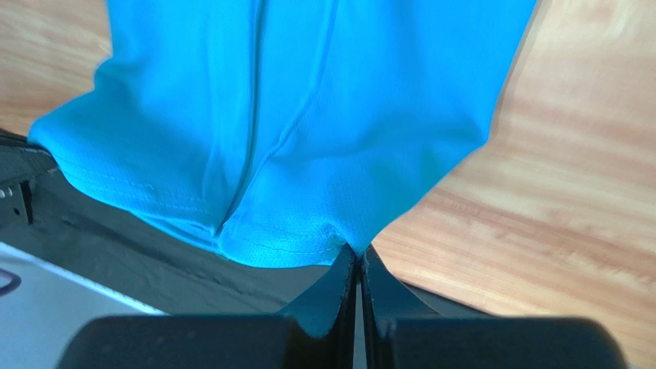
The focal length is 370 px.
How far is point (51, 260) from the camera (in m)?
0.336
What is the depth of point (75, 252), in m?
0.322
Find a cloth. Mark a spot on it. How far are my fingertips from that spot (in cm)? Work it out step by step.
Where the fingertips would meet: pixel (360, 248), depth: about 14.9 cm
Cloth: pixel (276, 118), depth: about 20.8 cm
Forward = object depth - fingertip depth = 20.8 - 14.9 = 5.9 cm
Right of the fingertips: about -4.8 cm
Down from the fingertips: about -6.6 cm
Straight-line distance = sqrt(forward^2 + right^2 + down^2) = sqrt(5.9^2 + (-4.8)^2 + (-6.6)^2) = 10.1 cm
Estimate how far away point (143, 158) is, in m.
0.202
